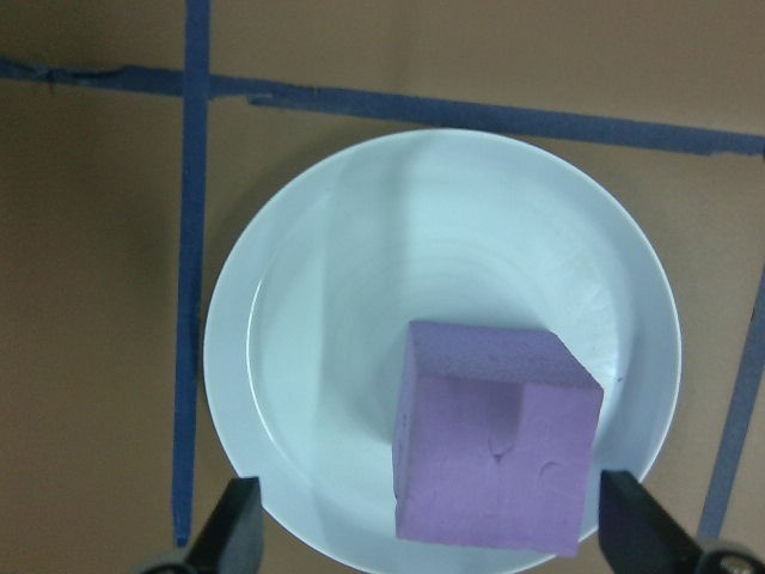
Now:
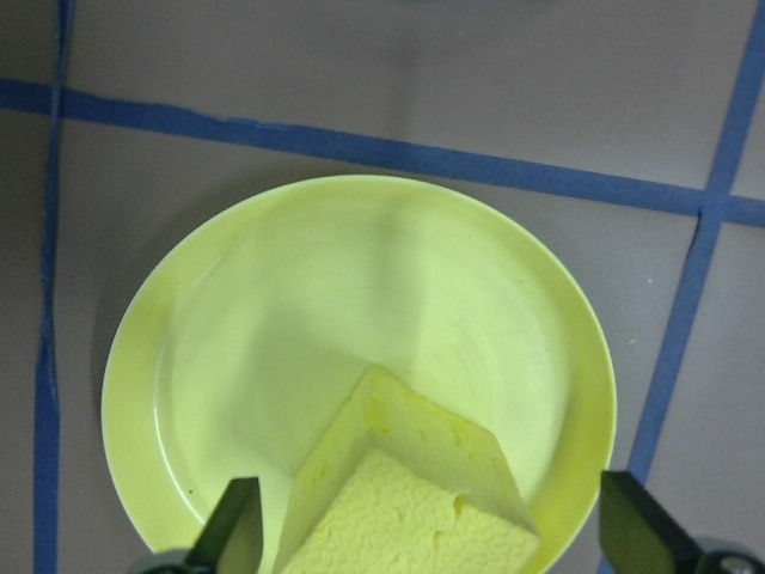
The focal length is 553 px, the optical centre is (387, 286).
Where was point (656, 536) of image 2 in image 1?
on the gripper
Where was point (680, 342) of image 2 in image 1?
out of view
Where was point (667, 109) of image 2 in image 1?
out of view
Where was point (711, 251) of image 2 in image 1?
out of view
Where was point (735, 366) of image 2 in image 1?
out of view
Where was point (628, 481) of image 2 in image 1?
on the gripper
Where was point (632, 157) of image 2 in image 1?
out of view
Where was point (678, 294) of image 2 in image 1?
out of view
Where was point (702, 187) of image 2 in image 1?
out of view
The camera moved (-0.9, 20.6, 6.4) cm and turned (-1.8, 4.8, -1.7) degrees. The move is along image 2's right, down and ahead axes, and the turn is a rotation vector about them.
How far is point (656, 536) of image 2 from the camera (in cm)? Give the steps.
In image 1: it moves with the camera, so can't triangulate
Estimated depth ≈ 11.4 cm
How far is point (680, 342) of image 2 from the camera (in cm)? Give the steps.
In image 1: out of view, so can't triangulate
Estimated depth ≈ 22.9 cm
